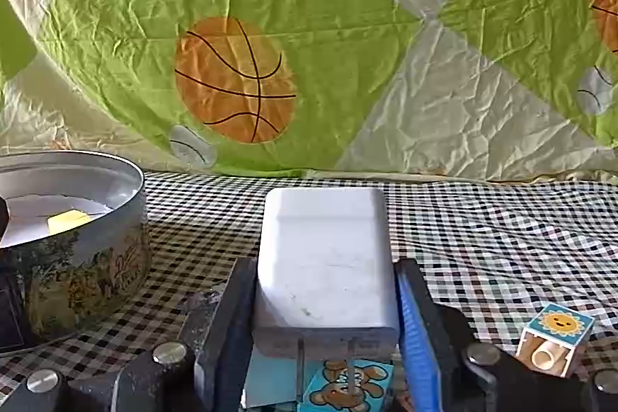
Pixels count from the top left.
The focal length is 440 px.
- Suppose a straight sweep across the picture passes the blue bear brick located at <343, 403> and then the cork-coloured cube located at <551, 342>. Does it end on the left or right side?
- Right
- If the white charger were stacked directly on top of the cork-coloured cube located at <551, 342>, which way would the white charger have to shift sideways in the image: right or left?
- Right
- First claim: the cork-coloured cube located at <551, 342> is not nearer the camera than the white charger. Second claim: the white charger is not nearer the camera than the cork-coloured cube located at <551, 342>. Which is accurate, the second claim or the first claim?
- The first claim
